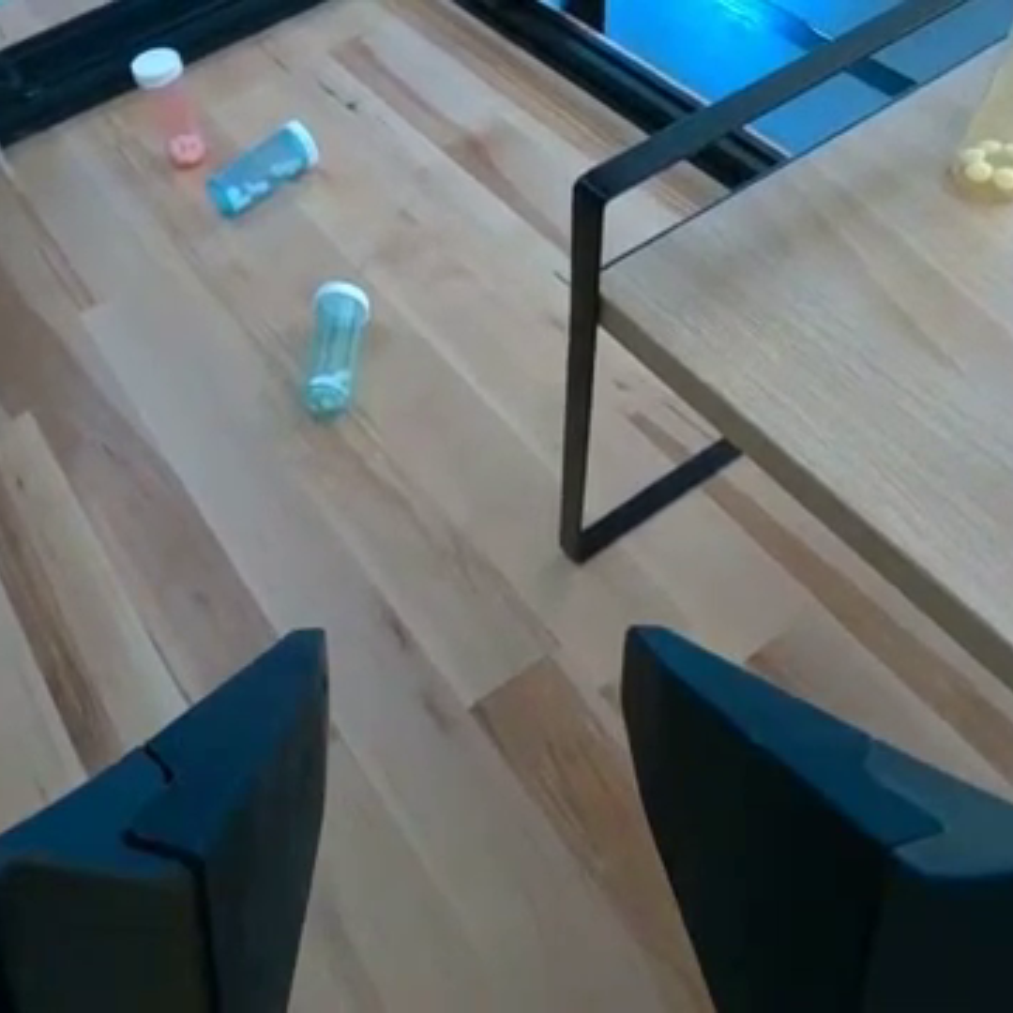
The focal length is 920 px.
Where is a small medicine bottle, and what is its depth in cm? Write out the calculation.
Location: (156, 68)
Endpoints: (150, 52), (197, 160)
Span in pixels = sqrt((197 - 150)^2 + (160 - 52)^2) = 118 px
Actual span ≈ 6.3 cm
Distance from the camera = focal length * actual span / span in pixels = 920 * 6.3 / 118 = 49.1 cm
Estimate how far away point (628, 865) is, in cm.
30.4
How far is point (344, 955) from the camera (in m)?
0.30
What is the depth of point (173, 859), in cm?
5.7
